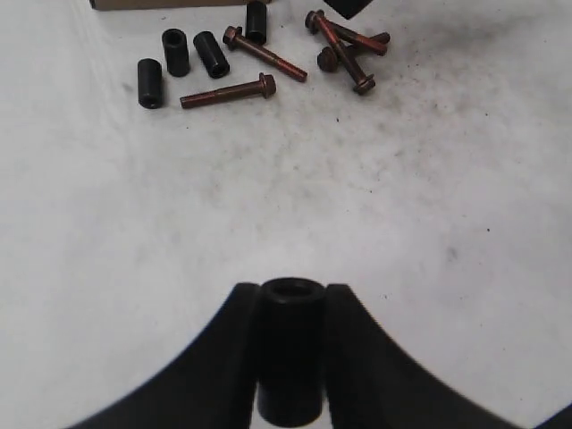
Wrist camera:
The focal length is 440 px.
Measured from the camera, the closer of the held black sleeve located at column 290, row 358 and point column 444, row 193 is the held black sleeve located at column 290, row 358.
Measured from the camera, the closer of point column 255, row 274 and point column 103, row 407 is point column 103, row 407.
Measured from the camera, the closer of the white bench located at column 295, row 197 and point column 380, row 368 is point column 380, row 368.
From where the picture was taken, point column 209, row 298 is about 28.3 centimetres away.
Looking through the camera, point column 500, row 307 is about 31.0 centimetres away.
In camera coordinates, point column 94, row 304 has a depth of 27.2 centimetres.
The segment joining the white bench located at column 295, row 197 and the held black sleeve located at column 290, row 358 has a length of 21.6 centimetres.
